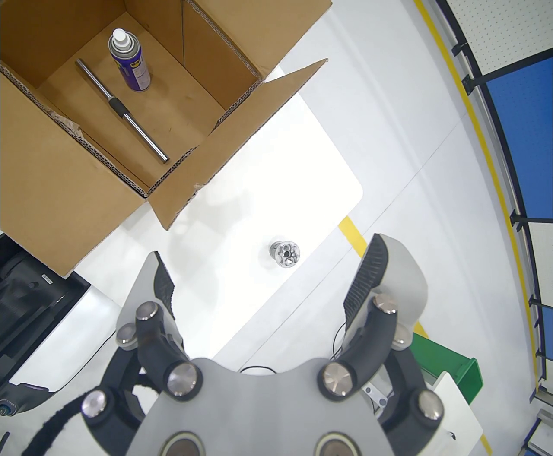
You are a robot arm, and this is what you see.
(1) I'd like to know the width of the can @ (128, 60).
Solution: Approximately 42 millimetres
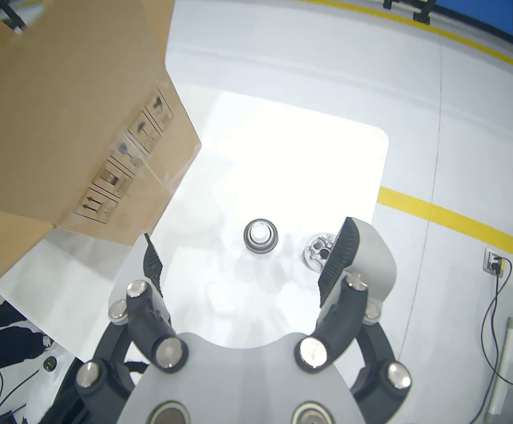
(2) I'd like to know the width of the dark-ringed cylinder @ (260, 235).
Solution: Approximately 42 millimetres
